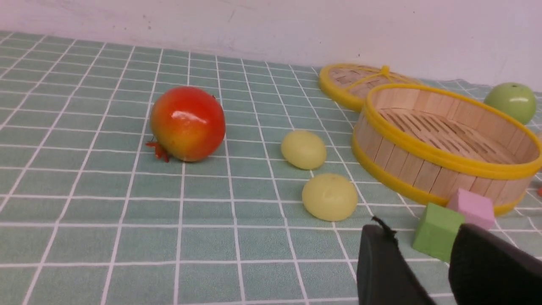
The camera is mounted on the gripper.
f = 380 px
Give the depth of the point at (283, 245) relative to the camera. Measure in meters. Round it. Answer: 0.34
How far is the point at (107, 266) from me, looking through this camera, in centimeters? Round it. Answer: 29
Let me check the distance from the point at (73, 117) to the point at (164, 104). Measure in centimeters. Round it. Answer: 15
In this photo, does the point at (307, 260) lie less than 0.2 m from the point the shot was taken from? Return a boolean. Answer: False
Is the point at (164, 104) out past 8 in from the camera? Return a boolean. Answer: True
